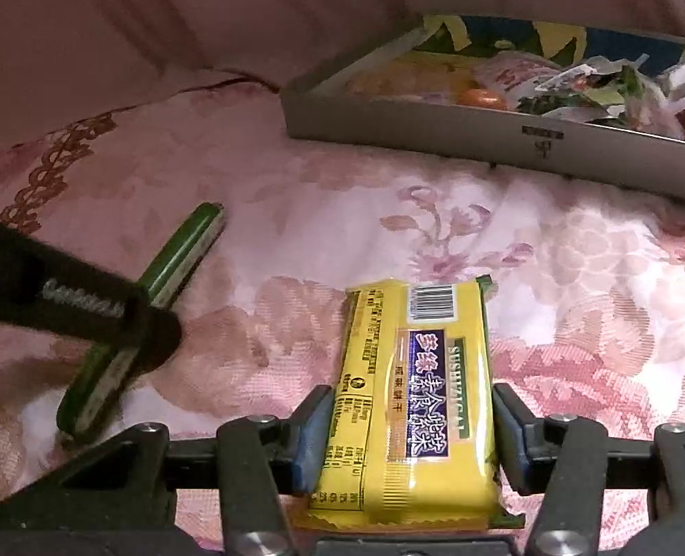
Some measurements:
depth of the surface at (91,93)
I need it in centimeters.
Depth: 44.7 centimeters.
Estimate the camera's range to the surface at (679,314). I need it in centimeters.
Roughly 17.8 centimeters from the viewpoint.
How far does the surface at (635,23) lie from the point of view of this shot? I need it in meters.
0.404 meters or so.
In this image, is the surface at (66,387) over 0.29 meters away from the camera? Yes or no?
No.
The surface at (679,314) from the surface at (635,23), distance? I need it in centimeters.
My estimate is 38.3 centimeters.
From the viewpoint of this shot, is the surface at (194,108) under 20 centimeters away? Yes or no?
No.
